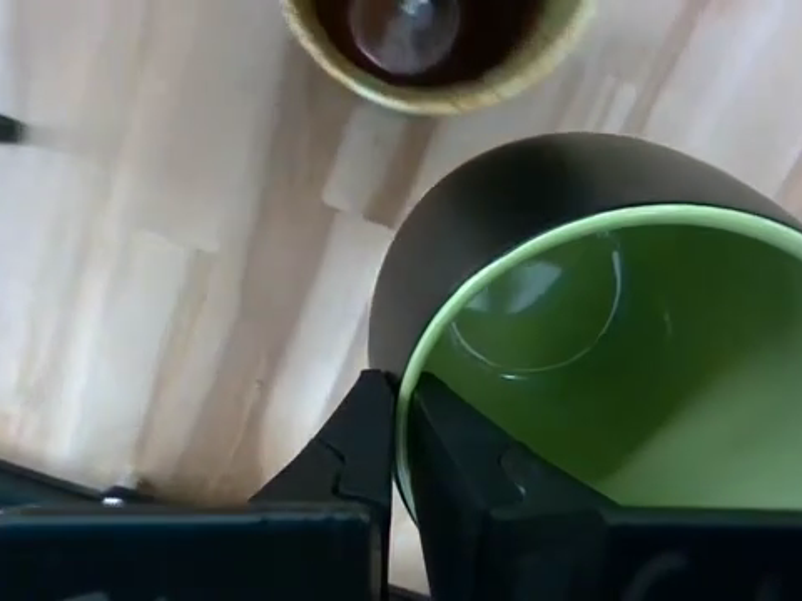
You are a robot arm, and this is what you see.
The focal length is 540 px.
**Question:** How far are the pincers' tips from the mug at (627,308) in cm?
**Answer:** 8.8 cm

